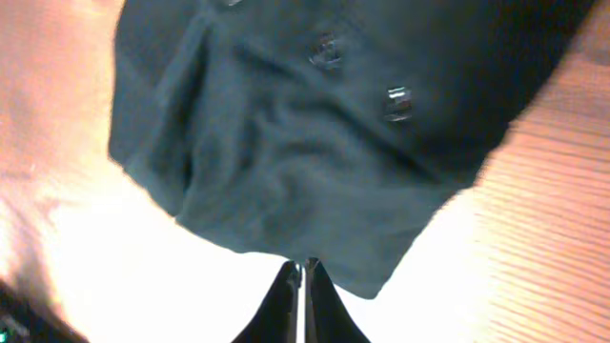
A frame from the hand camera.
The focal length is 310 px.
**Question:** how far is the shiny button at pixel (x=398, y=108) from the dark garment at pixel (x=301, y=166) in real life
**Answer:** ~2.5 inches

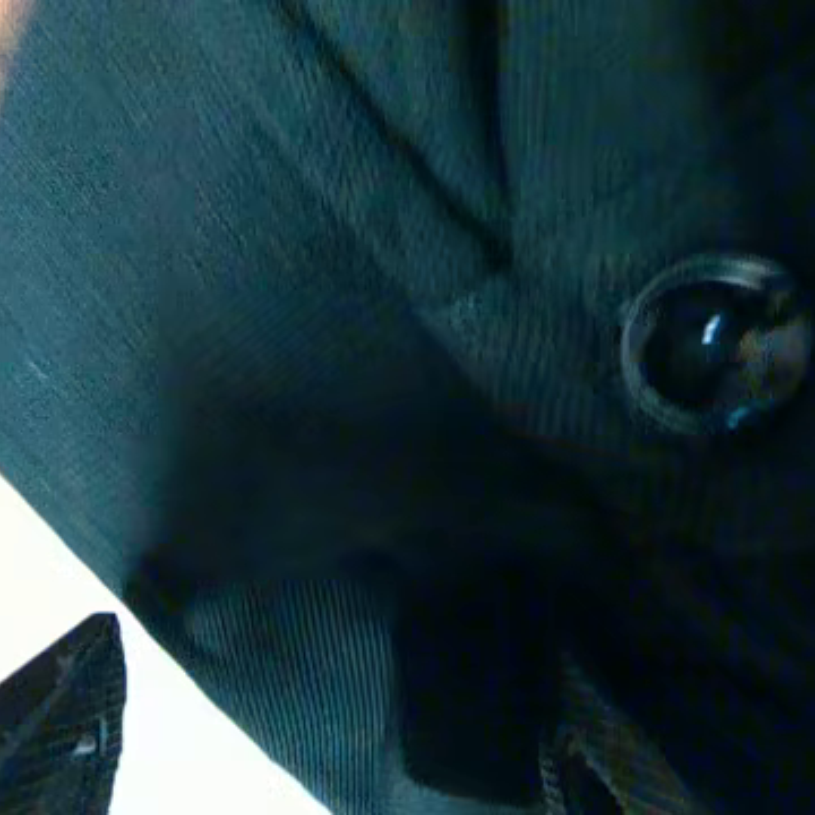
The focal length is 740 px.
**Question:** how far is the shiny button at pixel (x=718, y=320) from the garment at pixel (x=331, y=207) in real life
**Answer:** ~2.1 inches

